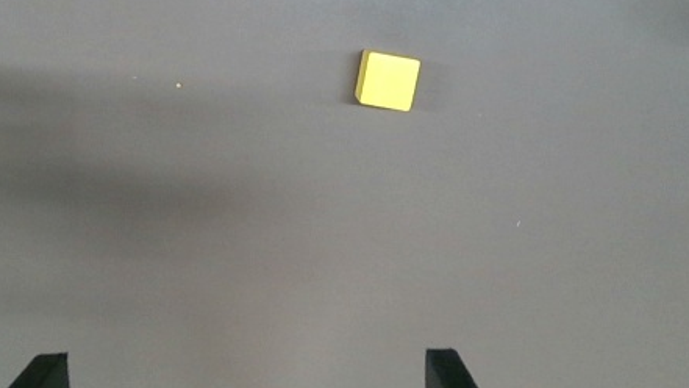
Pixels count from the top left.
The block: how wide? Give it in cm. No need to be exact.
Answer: 6 cm
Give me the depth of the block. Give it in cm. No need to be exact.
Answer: 58 cm
